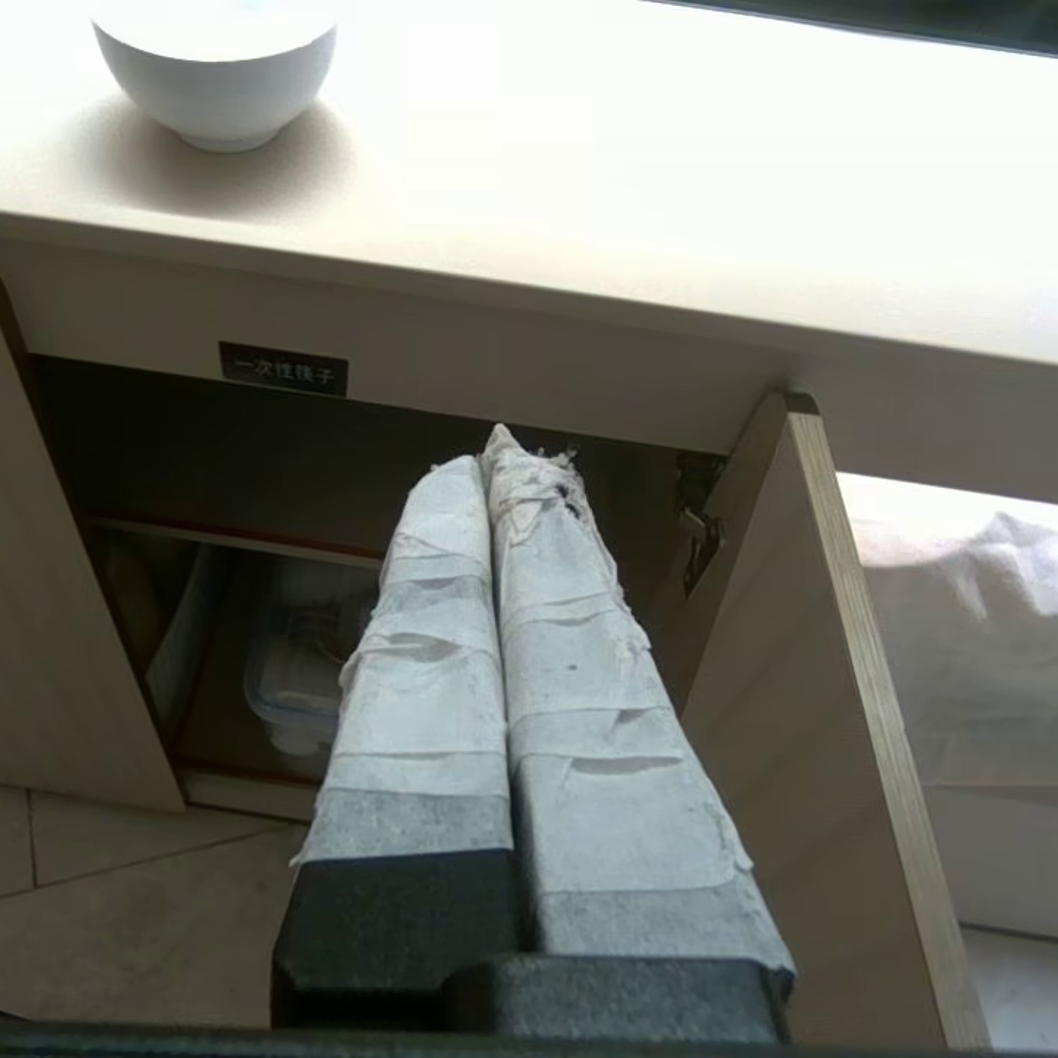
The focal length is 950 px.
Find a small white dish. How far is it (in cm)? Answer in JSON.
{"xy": [216, 68], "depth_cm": 38.7}
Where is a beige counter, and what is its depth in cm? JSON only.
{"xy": [582, 178], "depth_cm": 45.5}
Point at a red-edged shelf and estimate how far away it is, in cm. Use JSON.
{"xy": [228, 540], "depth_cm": 84.2}
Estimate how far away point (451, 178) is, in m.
0.446
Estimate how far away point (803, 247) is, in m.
0.439
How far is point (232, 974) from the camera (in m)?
1.099
